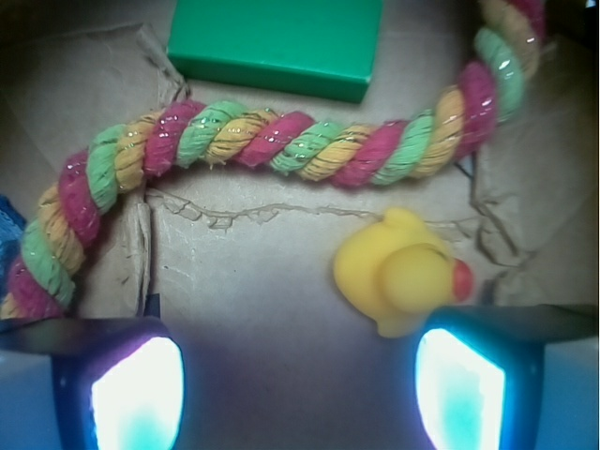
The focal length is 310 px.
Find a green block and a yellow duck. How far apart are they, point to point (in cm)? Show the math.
Green block: at (276, 37), depth ≈ 8.9 cm
Yellow duck: at (401, 273), depth ≈ 7.7 cm
Offset across the image ≈ 7.4 cm
Depth offset = 8.9 − 7.7 = 1.2 cm
Distance = √(offset across the image² + depth offset²) = √(7.4² + 1.2²) = 7.5 cm
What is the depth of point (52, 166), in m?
0.102
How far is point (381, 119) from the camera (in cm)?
9.9
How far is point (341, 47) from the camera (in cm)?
8.8
